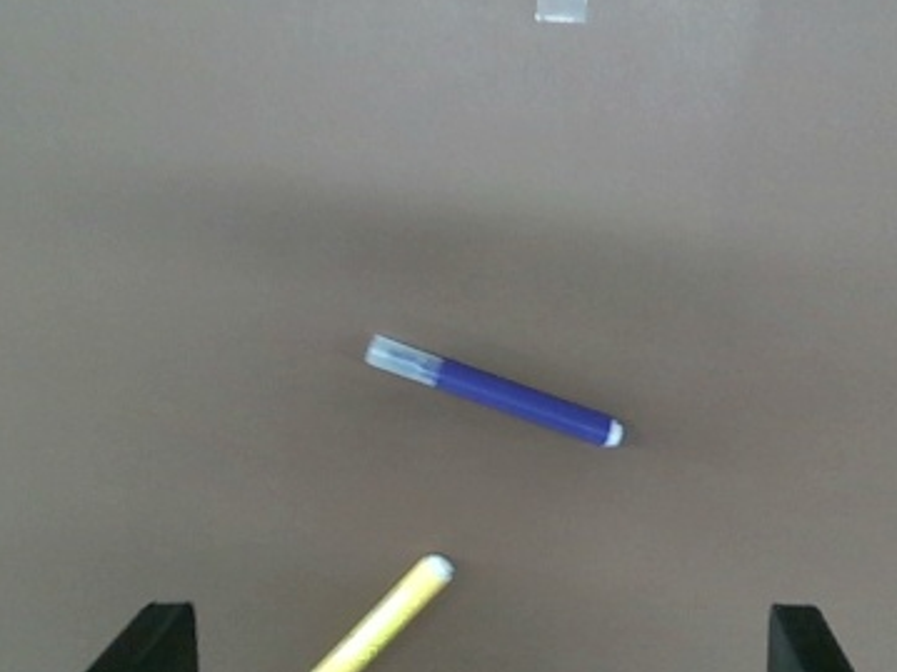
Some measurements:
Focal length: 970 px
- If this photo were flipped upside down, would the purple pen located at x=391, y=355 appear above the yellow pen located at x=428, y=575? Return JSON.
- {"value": "no"}
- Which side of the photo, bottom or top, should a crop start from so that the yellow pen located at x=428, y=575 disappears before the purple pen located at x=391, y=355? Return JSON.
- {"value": "bottom"}
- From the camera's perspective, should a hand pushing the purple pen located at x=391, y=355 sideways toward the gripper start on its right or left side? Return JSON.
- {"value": "left"}
